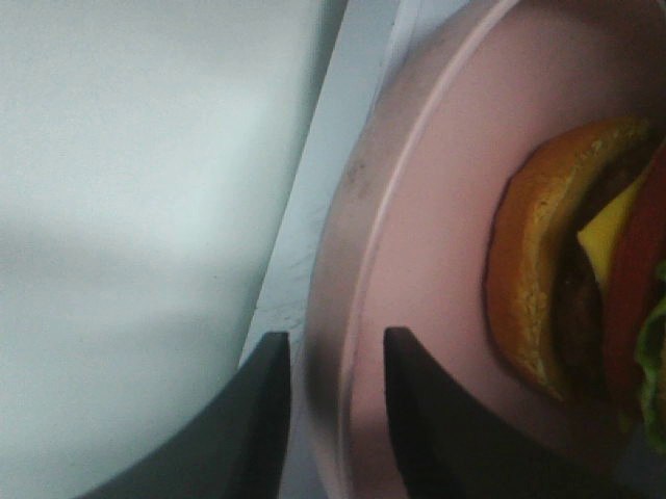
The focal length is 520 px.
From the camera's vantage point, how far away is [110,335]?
0.163m

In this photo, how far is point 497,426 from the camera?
3.16 inches

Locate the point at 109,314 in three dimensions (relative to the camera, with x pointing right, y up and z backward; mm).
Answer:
(-69, -26, -161)

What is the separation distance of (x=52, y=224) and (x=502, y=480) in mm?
133

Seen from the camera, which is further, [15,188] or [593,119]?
[593,119]

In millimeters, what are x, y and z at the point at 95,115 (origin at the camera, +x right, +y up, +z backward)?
(-67, 32, -148)

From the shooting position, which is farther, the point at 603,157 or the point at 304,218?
the point at 603,157

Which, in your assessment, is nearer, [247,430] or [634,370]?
[247,430]

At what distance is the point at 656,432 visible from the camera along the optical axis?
15.6 centimetres

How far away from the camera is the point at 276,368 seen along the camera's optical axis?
103 mm

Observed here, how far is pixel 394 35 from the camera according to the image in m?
0.132

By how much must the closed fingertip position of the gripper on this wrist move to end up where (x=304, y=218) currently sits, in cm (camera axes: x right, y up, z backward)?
(-0.9, 3.5, -3.0)

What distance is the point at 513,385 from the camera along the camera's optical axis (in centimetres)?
19.9

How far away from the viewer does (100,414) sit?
166 mm

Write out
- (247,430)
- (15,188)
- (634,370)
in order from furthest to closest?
(634,370) → (15,188) → (247,430)

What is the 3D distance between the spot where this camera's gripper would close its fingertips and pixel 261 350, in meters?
0.024

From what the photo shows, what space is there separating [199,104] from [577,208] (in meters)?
0.131

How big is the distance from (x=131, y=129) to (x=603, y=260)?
0.151m

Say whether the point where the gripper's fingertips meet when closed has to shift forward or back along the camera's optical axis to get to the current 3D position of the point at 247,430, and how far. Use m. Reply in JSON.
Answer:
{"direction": "back", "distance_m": 0.045}

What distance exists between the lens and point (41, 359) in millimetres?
151

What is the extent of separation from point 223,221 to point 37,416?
79 mm

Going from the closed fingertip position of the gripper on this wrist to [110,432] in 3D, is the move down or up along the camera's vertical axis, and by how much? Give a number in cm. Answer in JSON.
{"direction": "down", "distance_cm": 3.4}

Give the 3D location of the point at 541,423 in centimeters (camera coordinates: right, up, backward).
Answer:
(7.9, -7.4, -20.0)

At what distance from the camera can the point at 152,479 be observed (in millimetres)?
62

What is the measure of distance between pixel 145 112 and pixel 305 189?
0.175ft

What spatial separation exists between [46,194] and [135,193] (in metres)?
0.024

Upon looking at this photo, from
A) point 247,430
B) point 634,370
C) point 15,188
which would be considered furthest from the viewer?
point 634,370
